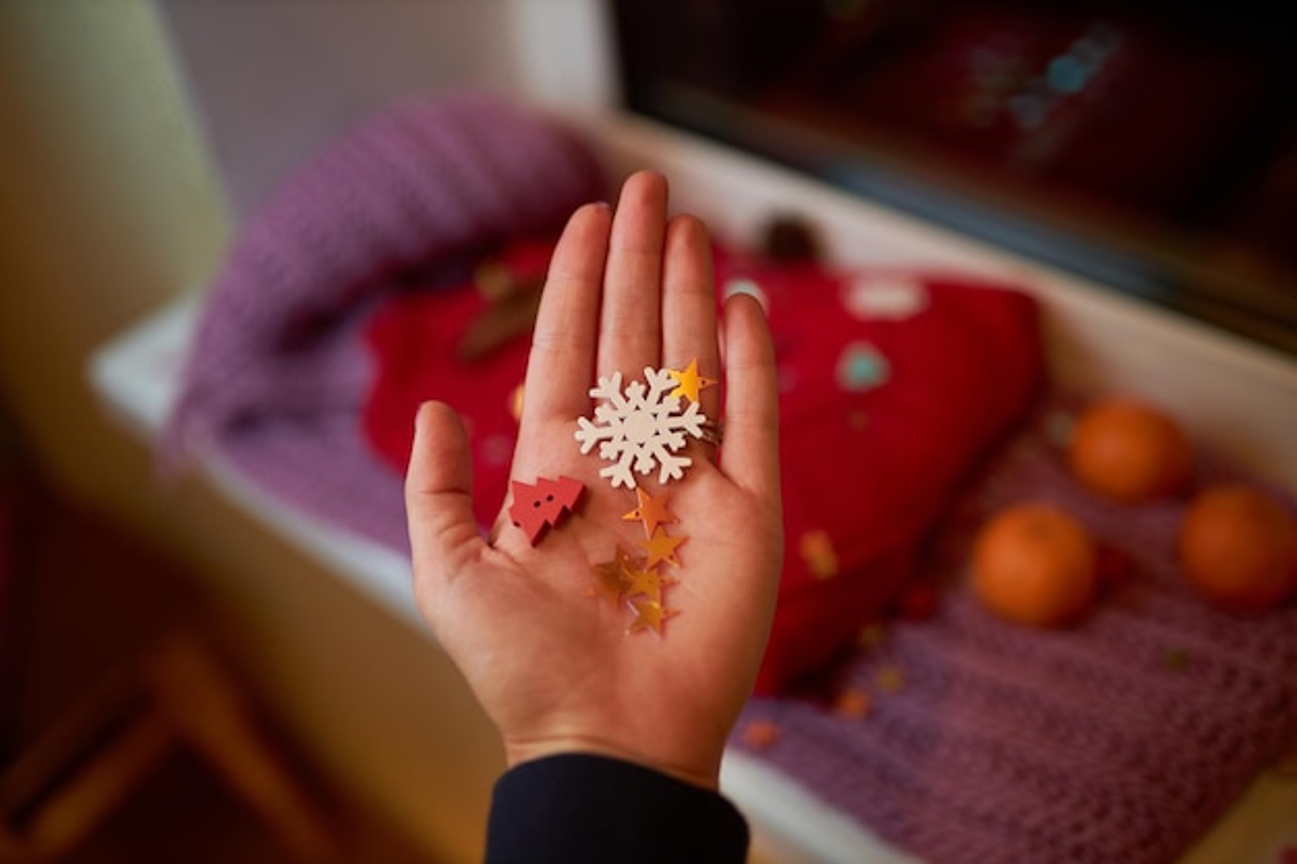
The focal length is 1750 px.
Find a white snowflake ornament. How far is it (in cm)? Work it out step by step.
Location: (641, 427)
Edge pixels: (581, 442), (701, 413)
Size in the image = √((701 − 581)² + (442 − 413)²) = 123 px
Actual size ≈ 4.5 cm
Distance from the camera = focal length × actual size / size in the image = 1750 × 4.5 / 123 = 64.0 cm
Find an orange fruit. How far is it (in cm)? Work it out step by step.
Location: (1034, 564)
Edge pixels: (978, 533), (1092, 597)
Size in the image = √((1092 − 978)² + (597 − 533)²) = 131 px
Actual size ≈ 5.6 cm
Distance from the camera = focal length × actual size / size in the image = 1750 × 5.6 / 131 = 74.8 cm
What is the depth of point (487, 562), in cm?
61.4
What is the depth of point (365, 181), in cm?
85.7
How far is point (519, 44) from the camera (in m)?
1.036
